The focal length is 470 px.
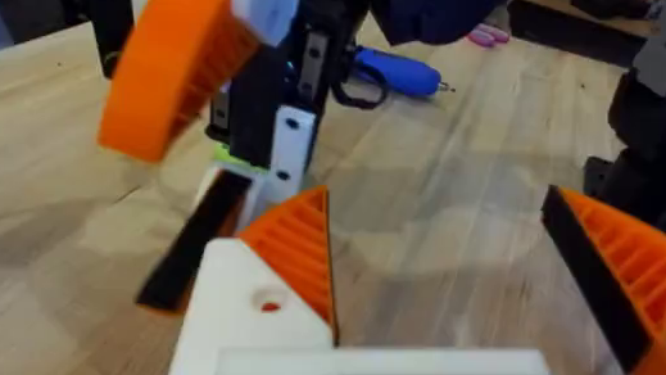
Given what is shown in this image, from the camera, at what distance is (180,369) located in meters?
0.099

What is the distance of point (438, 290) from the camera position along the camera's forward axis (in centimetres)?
37.4

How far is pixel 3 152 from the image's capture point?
1.404 ft

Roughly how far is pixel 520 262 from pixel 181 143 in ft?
1.132

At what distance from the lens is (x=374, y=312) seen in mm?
348

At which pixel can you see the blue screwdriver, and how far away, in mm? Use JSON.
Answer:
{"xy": [397, 73], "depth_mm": 612}

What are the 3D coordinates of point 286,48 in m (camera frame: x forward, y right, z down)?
(0.210, -0.021, -0.063)

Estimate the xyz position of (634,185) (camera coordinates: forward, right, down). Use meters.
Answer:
(0.411, 0.263, -0.002)

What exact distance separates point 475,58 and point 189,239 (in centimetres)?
68.9

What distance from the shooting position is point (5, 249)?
343 millimetres

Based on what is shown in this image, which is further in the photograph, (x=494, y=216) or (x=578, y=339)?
(x=494, y=216)

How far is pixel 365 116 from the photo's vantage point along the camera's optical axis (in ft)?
1.900

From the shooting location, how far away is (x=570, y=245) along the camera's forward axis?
15.9 cm

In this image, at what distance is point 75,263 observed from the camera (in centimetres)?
34.3

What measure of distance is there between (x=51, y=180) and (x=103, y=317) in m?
0.163

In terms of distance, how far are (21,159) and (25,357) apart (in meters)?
0.214

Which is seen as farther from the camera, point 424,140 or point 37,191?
point 424,140

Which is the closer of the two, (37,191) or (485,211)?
(37,191)
